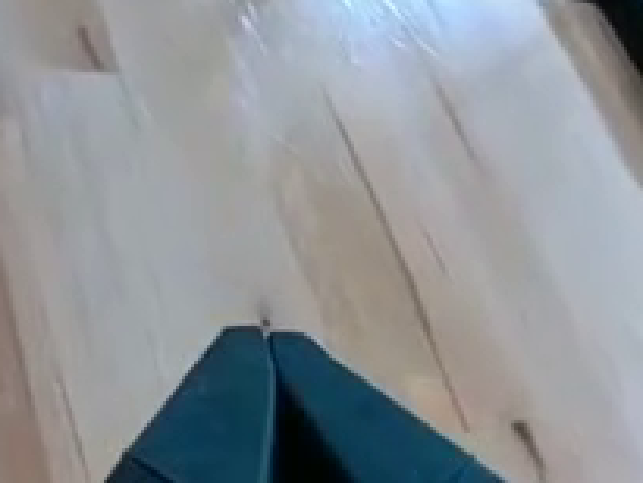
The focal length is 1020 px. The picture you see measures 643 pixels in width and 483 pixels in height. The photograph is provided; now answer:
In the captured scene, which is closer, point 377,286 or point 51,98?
point 51,98

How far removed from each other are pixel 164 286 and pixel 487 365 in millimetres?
125

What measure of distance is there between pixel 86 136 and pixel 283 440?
0.236 metres

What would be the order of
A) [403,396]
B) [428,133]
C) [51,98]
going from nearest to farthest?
[51,98] < [403,396] < [428,133]

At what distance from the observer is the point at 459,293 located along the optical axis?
0.373 metres

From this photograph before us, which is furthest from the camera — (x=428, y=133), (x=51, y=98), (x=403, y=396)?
(x=428, y=133)

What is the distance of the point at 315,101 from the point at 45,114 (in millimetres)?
115

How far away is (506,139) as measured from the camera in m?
0.444

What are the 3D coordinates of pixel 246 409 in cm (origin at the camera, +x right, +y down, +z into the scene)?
(-0.6, 1.4, 8.4)

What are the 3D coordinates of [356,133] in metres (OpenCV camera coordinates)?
(0.011, -0.041, 0.385)

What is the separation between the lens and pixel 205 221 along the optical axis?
0.317 meters

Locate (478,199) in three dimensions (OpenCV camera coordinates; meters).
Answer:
(0.059, -0.017, 0.409)

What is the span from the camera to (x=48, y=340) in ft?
0.861

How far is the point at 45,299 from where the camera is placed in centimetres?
26.8

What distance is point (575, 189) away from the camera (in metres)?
0.455

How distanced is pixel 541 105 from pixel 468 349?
6.19 inches

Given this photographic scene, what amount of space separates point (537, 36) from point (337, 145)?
17.5cm

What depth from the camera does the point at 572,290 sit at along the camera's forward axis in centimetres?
41.5

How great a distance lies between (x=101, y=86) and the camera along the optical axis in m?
0.320

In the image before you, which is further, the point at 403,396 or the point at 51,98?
the point at 403,396

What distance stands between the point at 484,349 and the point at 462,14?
17.9 cm

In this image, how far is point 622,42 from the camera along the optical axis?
1.825 feet
